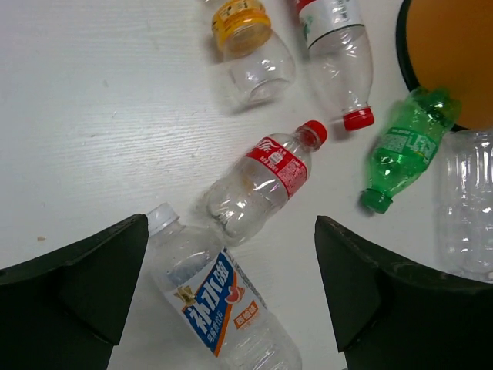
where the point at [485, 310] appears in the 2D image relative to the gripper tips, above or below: below
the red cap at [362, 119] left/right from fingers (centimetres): 13.6 to the right
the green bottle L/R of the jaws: right
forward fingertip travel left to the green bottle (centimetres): 16.4
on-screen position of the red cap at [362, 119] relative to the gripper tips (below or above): above
